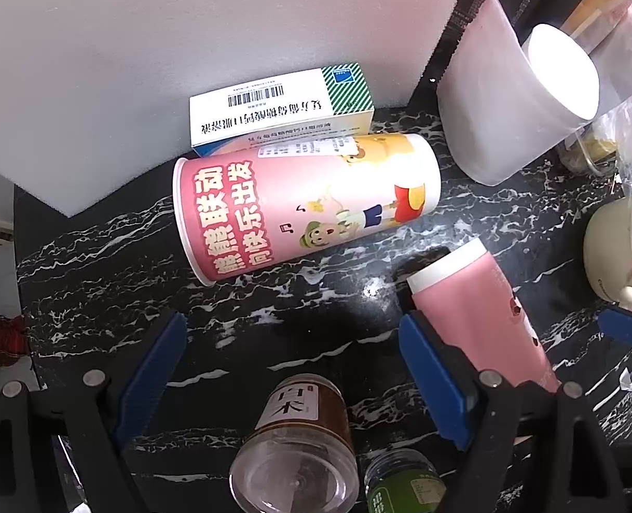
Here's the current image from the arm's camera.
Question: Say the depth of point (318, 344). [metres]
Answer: Depth: 0.246 m.

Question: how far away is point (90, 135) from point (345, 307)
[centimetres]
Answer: The distance is about 23.7 cm.

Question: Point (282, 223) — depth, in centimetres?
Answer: I'd estimate 18.1 cm.

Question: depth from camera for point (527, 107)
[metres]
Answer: Point (527, 107) sits about 0.145 m away.

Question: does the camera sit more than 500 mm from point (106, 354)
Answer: no

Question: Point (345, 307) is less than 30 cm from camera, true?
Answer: yes

